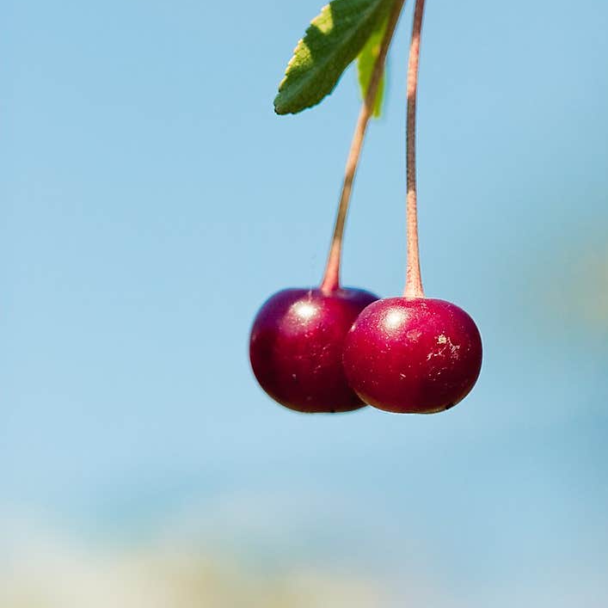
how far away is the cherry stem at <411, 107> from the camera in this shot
8.4 in.
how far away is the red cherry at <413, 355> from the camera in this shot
8.1 in.
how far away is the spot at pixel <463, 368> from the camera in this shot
8.3 in.
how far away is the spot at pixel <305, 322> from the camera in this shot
8.8 in.
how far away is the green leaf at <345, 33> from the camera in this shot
8.3 in.
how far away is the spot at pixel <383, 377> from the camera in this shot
8.2 in.
